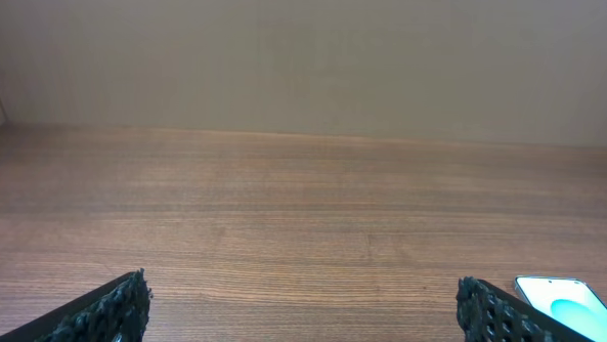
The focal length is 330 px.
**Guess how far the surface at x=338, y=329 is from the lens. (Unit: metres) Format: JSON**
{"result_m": 0.275}

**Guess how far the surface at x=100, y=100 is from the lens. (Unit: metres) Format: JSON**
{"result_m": 0.608}

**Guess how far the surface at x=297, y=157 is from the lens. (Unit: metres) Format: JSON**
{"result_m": 0.550}

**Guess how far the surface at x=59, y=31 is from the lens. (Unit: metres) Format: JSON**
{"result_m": 0.551}

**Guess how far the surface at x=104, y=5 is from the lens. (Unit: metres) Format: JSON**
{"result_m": 0.531}

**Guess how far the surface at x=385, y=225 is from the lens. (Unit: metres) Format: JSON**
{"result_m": 0.400}

